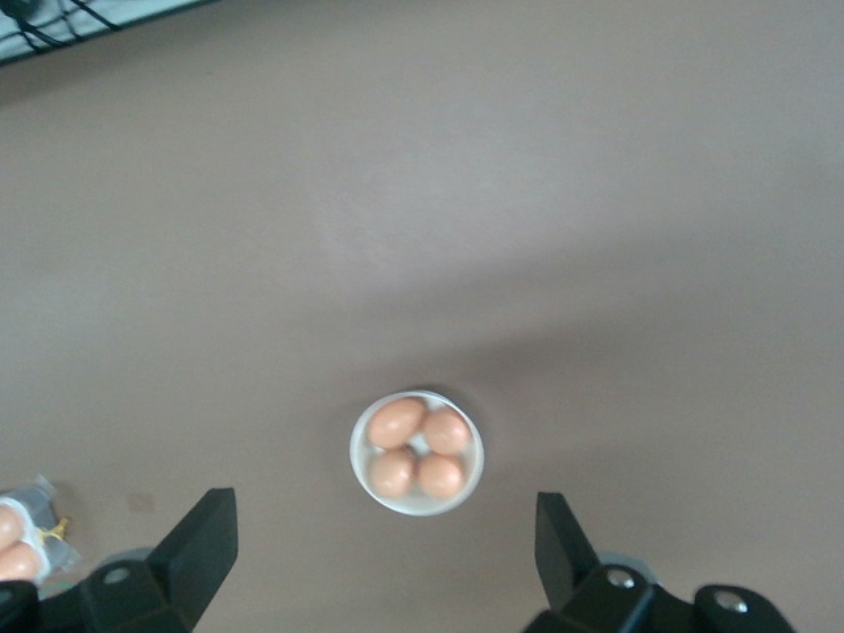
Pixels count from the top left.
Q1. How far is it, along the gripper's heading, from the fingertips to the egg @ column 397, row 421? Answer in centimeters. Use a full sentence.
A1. Depth-wise, along the approach, the egg @ column 397, row 421 lies in front of the fingers by 29.9 cm.

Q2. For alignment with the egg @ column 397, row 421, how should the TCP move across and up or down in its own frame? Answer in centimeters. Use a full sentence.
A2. To center the egg @ column 397, row 421 on the tool axis, the gripper moves 1.2 cm to the left and 6.9 cm down.

